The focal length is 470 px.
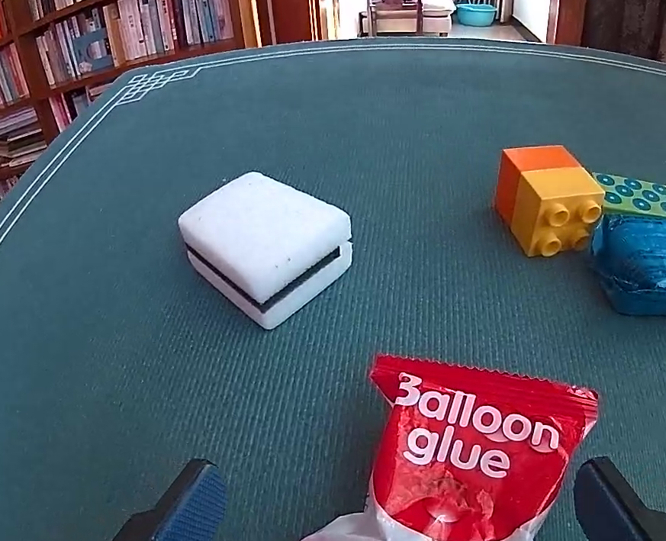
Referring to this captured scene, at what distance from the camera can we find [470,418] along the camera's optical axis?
11.1cm

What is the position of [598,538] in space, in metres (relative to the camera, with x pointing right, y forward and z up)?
(0.056, 0.078, -0.057)

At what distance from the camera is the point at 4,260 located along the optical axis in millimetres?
243

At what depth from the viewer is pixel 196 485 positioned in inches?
3.70

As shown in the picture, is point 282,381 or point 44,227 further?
point 44,227

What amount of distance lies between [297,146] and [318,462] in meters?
0.194

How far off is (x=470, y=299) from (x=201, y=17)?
1332 millimetres

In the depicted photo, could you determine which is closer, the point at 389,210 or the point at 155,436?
the point at 155,436

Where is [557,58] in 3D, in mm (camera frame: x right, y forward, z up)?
(198, 370, 205)

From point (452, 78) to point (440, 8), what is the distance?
10.074 feet

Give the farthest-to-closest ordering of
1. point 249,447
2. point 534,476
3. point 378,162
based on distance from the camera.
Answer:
point 378,162
point 249,447
point 534,476

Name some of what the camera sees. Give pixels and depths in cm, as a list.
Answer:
- teal cloth-covered table (111, 407): 15.8 cm
- green studded brick (653, 197): 18.8 cm

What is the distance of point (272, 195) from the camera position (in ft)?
0.619

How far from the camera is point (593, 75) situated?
1.125 feet

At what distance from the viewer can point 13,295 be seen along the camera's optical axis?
0.710 ft

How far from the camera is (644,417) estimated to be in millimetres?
127

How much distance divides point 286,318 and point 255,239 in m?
0.032

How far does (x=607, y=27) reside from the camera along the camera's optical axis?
2.522 ft
